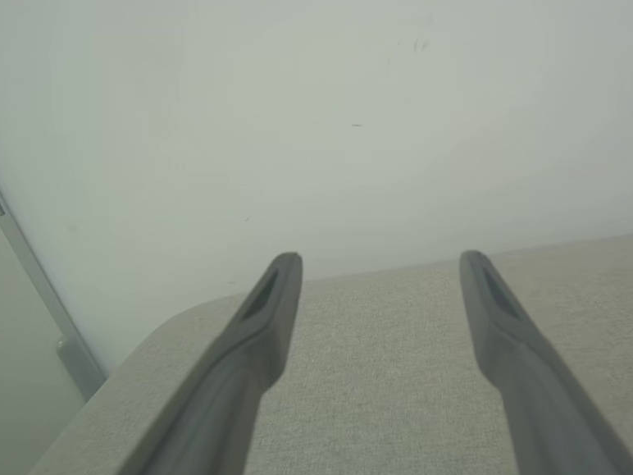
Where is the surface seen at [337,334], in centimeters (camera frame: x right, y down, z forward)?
(2.1, 9.3, 39.2)

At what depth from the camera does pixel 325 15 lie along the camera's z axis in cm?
54.1

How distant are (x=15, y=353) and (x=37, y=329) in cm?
5.3

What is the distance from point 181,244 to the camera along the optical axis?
0.736m

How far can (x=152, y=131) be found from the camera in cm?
66.1

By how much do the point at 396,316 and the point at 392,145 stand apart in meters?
0.297

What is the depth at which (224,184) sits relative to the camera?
674mm

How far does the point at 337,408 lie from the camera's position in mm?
303

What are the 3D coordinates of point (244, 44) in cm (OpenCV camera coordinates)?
(-9.8, -26.8, 57.9)

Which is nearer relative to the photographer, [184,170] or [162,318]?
[184,170]

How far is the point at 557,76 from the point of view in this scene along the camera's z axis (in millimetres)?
503

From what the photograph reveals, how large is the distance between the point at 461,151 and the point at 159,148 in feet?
1.517

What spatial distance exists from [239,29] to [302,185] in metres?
0.233

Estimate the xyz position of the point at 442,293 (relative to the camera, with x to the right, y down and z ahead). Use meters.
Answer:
(0.132, 0.059, 0.409)

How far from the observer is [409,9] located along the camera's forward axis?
0.515 metres

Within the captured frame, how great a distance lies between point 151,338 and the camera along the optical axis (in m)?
0.537

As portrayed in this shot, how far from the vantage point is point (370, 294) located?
45.1 cm

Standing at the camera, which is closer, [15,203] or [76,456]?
[76,456]

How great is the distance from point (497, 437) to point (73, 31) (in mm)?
726

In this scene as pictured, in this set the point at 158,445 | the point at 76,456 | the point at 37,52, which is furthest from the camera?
the point at 37,52

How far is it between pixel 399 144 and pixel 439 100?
86mm

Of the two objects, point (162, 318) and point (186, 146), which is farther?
point (162, 318)

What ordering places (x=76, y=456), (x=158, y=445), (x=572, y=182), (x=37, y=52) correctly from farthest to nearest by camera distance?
(x=37, y=52) > (x=572, y=182) > (x=76, y=456) > (x=158, y=445)
